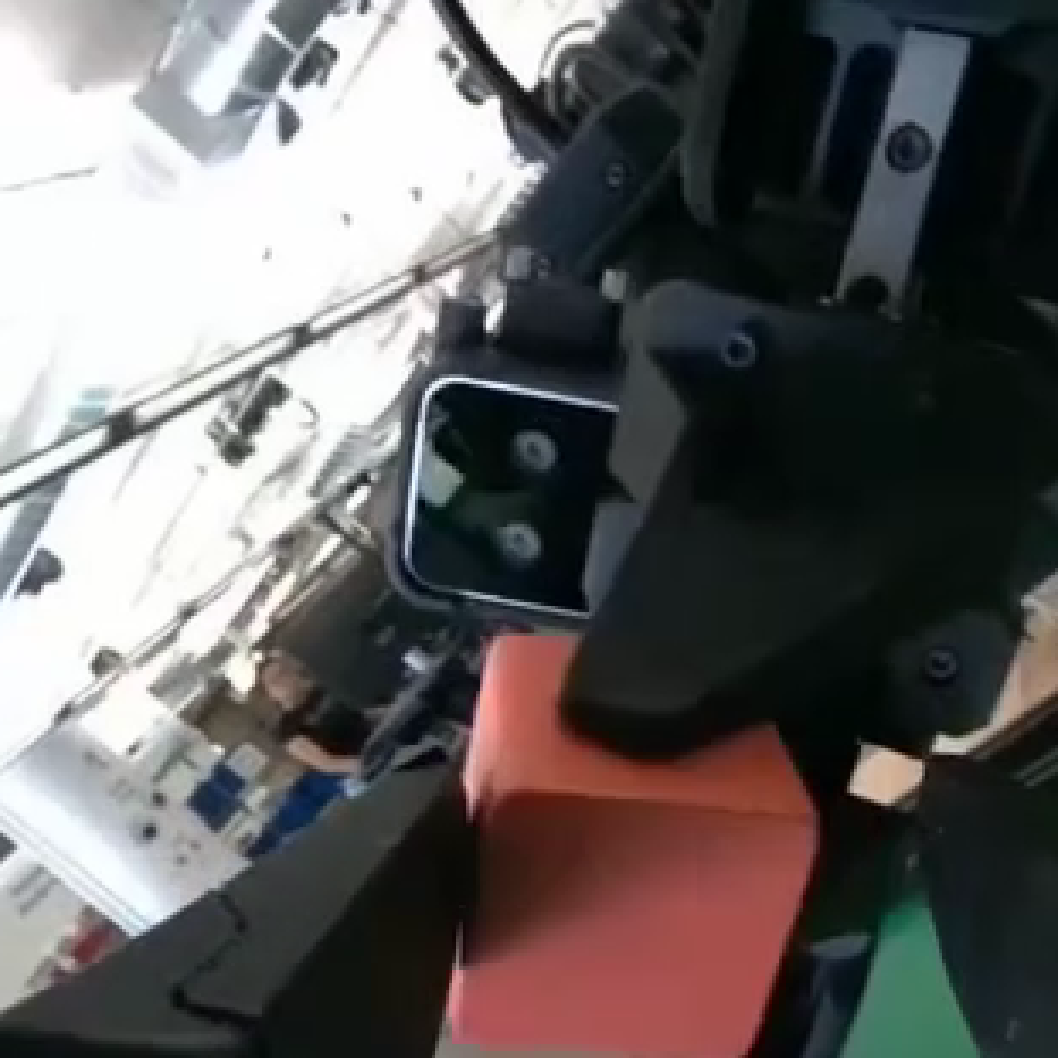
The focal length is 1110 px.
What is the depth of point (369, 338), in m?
5.238
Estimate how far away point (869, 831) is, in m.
0.166
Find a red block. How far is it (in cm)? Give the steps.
Position in the image: (624, 869)
Edge pixels: (479, 840), (815, 865)
Apparent size = sqrt((815 - 479)^2 + (865 - 840)^2) = 337 px
Actual size: about 3.1 cm
Distance from the camera = focal length * actual size / apparent size = 1110 * 3.1 / 337 = 10.2 cm
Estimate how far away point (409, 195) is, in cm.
531.9
